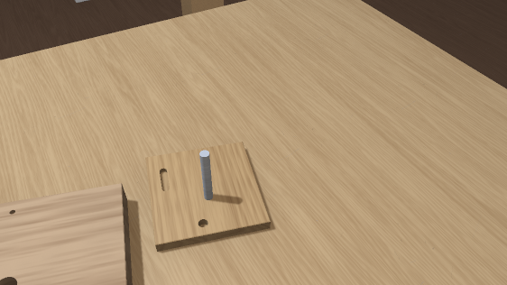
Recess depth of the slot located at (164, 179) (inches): 0.2
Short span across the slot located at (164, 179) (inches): 0.3
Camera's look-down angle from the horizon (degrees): 44
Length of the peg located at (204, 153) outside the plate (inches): 2.1
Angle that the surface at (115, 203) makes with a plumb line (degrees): 90
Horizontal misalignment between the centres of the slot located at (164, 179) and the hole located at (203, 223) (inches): 2.4
